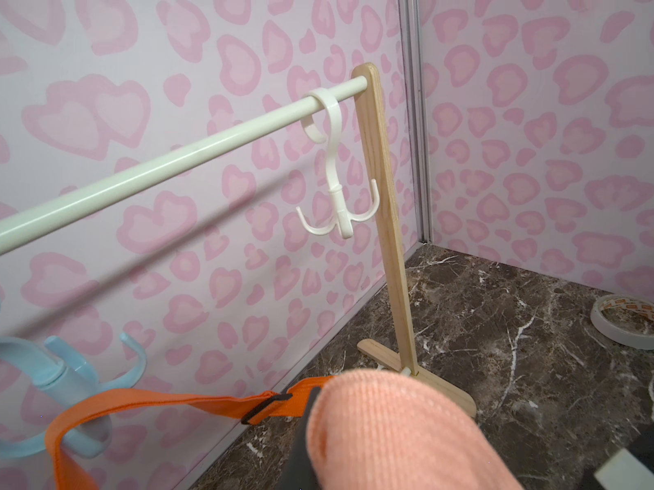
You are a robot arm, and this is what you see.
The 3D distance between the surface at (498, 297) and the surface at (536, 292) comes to 73 mm.
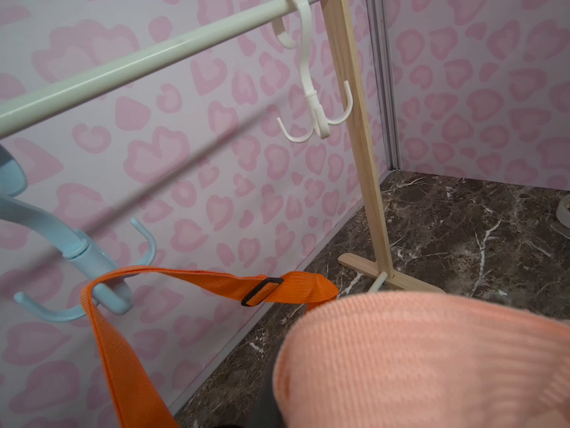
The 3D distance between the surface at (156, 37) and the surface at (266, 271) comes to 449 mm.
